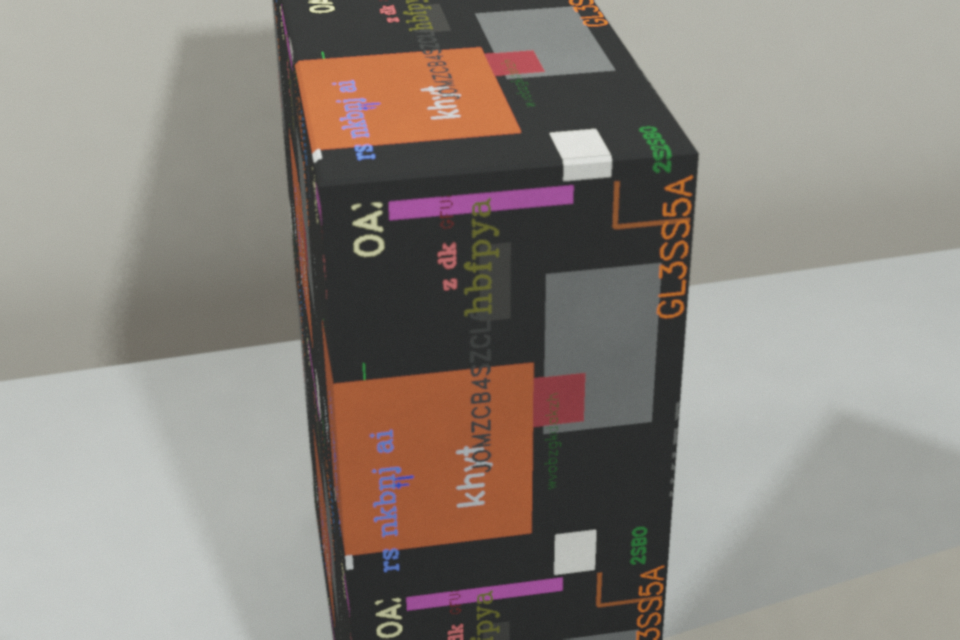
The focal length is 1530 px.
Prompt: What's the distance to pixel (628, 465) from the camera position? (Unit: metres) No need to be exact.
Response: The distance between the lens and pixel (628, 465) is 0.31 m.

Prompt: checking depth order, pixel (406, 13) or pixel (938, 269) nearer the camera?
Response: In the comparison between pixel (406, 13) and pixel (938, 269), the closer to the camera is pixel (406, 13).

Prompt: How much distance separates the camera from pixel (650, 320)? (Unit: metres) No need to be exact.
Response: Along the camera's viewing axis, pixel (650, 320) is 0.29 m out.

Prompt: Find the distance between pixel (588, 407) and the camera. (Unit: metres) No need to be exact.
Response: The estimated depth of pixel (588, 407) from the camera is 0.30 m.

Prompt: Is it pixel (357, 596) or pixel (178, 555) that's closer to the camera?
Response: Comparing pixel (357, 596) with pixel (178, 555), the nearer to the camera is pixel (357, 596).

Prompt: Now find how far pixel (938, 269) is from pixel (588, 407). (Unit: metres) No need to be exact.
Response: The distance separating pixel (588, 407) and pixel (938, 269) is roughly 0.38 m.

